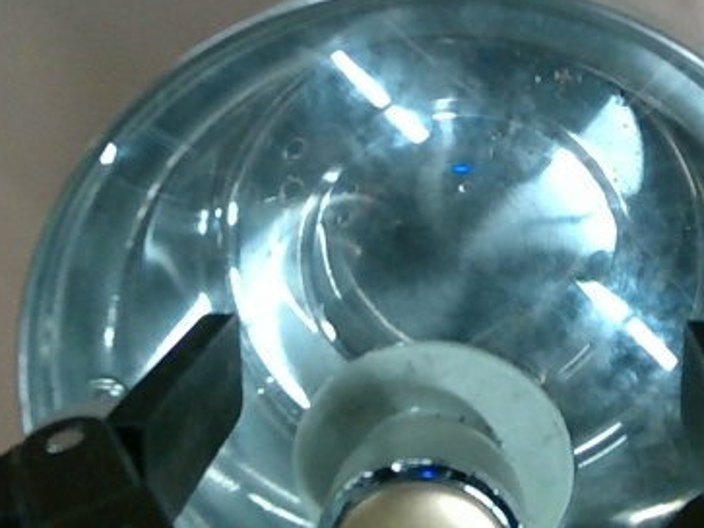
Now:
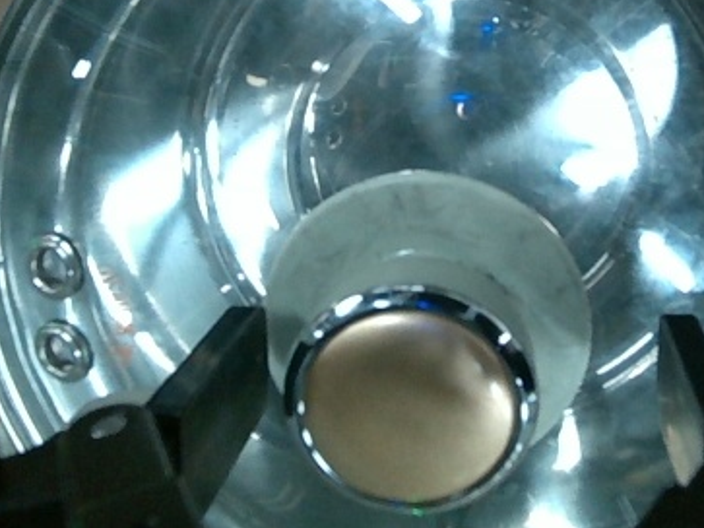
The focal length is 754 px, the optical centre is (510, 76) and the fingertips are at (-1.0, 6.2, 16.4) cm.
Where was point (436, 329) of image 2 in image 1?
[440, 496]
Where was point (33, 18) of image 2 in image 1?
[86, 188]
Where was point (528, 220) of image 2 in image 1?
[519, 383]
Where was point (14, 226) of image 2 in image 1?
[69, 372]
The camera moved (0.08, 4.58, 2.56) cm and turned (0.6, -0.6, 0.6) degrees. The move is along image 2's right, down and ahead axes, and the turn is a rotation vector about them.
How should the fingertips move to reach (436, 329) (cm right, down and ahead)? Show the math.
Same point in image 1: (440, 496)
Lens distortion: small
Without the rotation = (440, 496) rotated by (-0.6, 0.6, -0.6) degrees = (452, 507)
Disparity in y = 507 - 329 = 178 px
Pixels from centre = 507 - 76 = 431 px
Depth = (focal length · move down - pixels from centre · move ahead) / disparity = (754 · 4.58 - 431 · 2.56) / 178 = (3453.32 - 1103.36) / 178 = 2349.96 / 178 = 13.2 cm
Right of the camera = (x - centre x) · depth / focal length = (436 - 510) · 13.2 / 754 = -1.3 cm
Down from the camera = (y - centre y) · depth / focal length = (329 - 76) · 13.2 / 754 = 4.4 cm
Offset = (right, down, depth) - fingertips = (-1.3, 4.4, 13.2) - (-1.0, 6.2, 16.4) = (-0.3, -1.8, -3.2) cm
Between the fingers? no
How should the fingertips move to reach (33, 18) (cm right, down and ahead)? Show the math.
Same point in image 1: (86, 188)
Lens distortion: small
Without the rotation = (86, 188) rotated by (-0.6, 0.6, -0.6) degrees = (97, 200)
Disparity in y = 200 - 18 = 182 px
Pixels from centre = 200 - 76 = 124 px
Depth = (focal length · move down - pixels from centre · move ahead) / disparity = (754 · 4.58 - 124 · 2.56) / 182 = (3453.32 - 317.44) / 182 = 3135.88 / 182 = 17.2 cm
Right of the camera = (x - centre x) · depth / focal length = (33 - 510) · 17.2 / 754 = -10.9 cm
Down from the camera = (y - centre y) · depth / focal length = (18 - 76) · 17.2 / 754 = -1.3 cm
Offset = (right, down, depth) - fingertips = (-10.9, -1.3, 17.2) - (-1.0, 6.2, 16.4) = (-9.9, -7.5, 0.8) cm
Between the fingers? no
